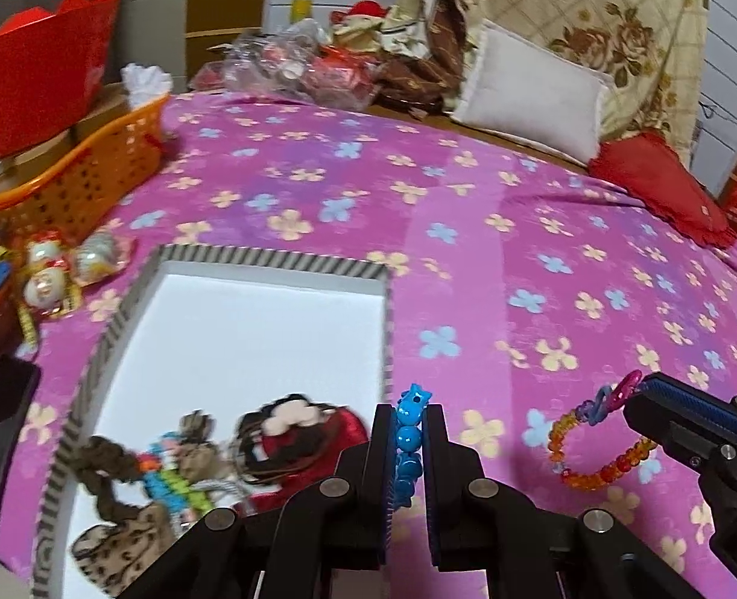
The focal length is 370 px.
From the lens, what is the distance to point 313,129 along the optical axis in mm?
621

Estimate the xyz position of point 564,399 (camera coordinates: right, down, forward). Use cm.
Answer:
(16.8, 8.6, 28.1)

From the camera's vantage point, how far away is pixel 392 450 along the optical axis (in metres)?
0.10

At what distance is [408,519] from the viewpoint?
0.682ft

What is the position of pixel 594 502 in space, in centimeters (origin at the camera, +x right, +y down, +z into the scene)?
(17.1, 15.6, 21.4)

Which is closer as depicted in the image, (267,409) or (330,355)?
(267,409)

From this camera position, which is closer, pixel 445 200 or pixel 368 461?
pixel 368 461

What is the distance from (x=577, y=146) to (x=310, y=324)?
85.8 cm

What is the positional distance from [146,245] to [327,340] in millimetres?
246

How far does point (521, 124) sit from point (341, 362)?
0.81m

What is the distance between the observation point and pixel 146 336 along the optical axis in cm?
28.1

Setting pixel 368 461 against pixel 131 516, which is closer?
pixel 368 461

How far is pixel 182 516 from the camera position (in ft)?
0.56

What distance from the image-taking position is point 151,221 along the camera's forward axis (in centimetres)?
39.3

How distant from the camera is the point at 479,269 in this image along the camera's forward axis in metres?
0.39

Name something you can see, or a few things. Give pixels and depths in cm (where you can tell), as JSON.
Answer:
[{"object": "orange basket", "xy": [73, 181]}, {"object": "blue bead bracelet", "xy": [409, 447]}, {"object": "red box", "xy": [49, 67]}, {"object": "red cushion", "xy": [658, 187], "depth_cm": 62.7}]

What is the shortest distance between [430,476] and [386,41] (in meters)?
1.03

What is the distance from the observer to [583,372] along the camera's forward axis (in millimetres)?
303
